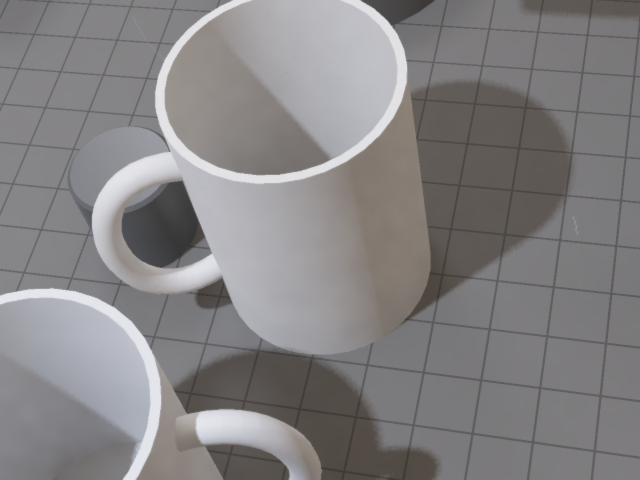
<question>Guess how far the mug near (278, 116) is from the lens. Give it in m.</question>
<answer>0.457 meters</answer>
<question>What's the distance to the surface at (208, 3) from the camera position? Give it in m.</question>
<answer>0.567 meters</answer>
<question>depth of the cylinder near (149, 214)
Give it in m.</question>
<answer>0.459 meters</answer>
<question>Is it the surface at (366, 216) or the surface at (469, 333) that's farther from the camera?</question>
<answer>the surface at (469, 333)</answer>
<question>Is the surface at (174, 456) more distant from the camera than 0.7 meters? Return a boolean.</question>
<answer>false</answer>
